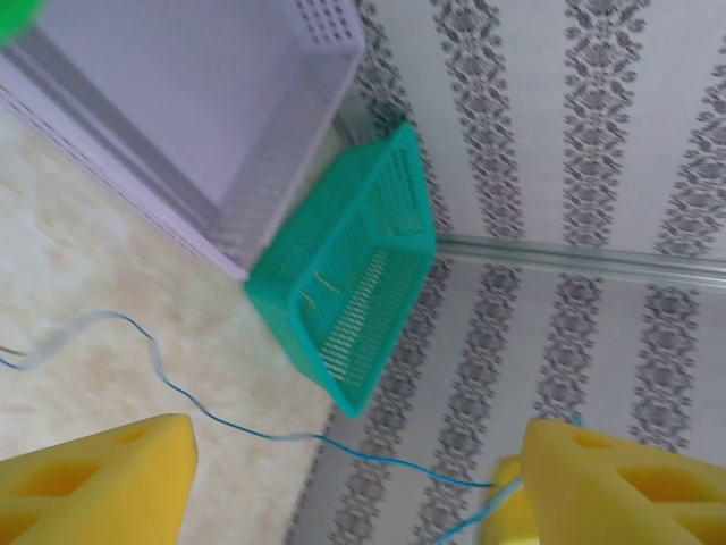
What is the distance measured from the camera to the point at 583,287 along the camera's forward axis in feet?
2.52

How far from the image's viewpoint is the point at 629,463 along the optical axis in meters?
0.07

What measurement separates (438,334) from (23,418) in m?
0.64

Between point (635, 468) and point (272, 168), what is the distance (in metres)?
0.45

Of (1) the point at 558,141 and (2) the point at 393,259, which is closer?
(1) the point at 558,141

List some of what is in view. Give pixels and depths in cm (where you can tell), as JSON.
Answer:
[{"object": "teal basket", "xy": [376, 227], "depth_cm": 77.5}, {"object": "blue cable", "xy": [227, 421]}]

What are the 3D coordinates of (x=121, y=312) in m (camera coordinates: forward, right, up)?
(0.396, -0.209, -0.033)

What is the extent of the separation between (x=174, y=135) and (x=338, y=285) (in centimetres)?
35.9

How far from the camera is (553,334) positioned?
2.474 ft

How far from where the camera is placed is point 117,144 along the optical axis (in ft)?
1.21

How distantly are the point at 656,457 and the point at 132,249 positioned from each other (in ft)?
1.35

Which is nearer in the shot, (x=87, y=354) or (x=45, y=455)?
(x=45, y=455)

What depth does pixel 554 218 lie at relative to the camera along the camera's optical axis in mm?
730

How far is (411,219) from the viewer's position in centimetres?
74.7

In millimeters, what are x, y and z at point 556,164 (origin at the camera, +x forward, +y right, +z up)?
(622, 282, 157)

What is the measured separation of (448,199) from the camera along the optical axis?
78.5 centimetres

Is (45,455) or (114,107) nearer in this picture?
(45,455)

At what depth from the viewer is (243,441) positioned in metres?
0.57
